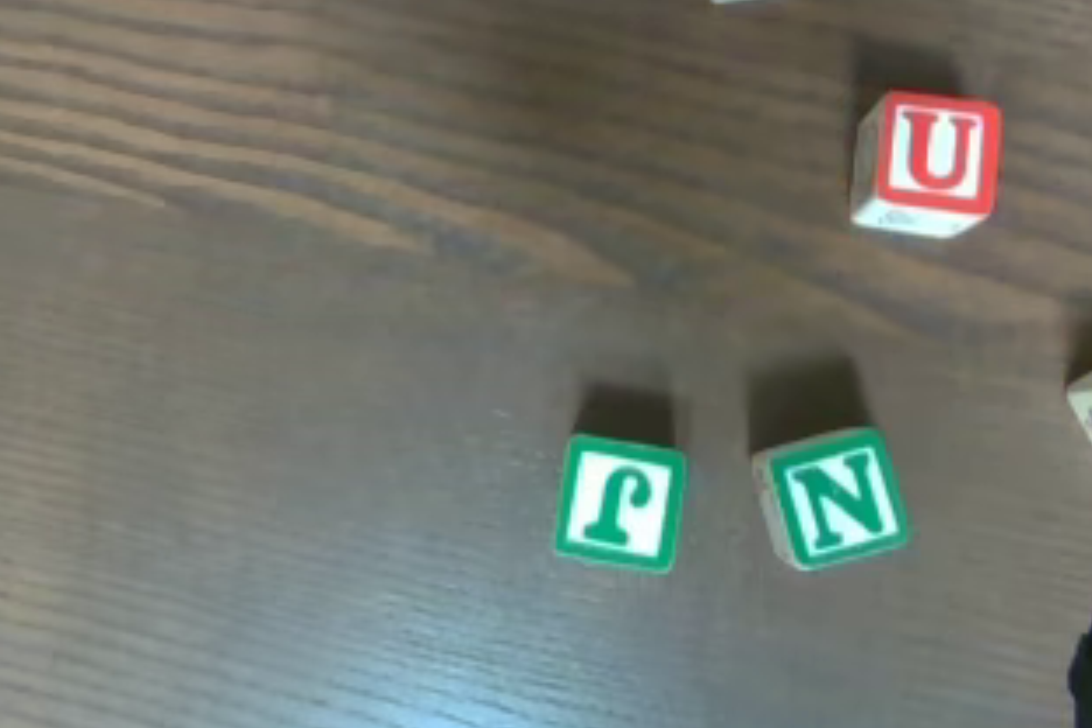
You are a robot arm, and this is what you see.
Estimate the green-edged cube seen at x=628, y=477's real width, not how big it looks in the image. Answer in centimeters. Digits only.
3.1

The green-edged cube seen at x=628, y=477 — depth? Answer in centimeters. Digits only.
28.7

